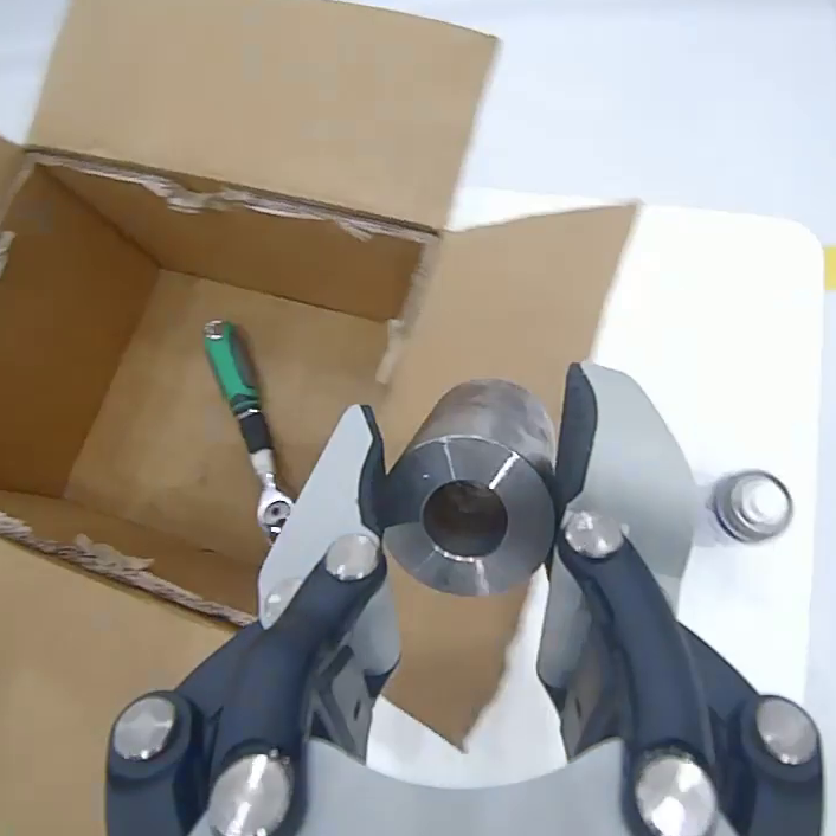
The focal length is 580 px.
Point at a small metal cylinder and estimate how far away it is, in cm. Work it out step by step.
Location: (753, 507)
Edge pixels: (735, 472), (769, 539)
Apparent size = sqrt((769 - 735)^2 + (539 - 472)^2) = 75 px
Actual size: about 4.3 cm
Depth = focal length * actual size / apparent size = 580 * 4.3 / 75 = 33.3 cm
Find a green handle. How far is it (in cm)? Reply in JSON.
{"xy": [233, 371], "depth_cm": 47.0}
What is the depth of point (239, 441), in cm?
47.9
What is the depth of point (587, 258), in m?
0.273
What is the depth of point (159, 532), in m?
0.454
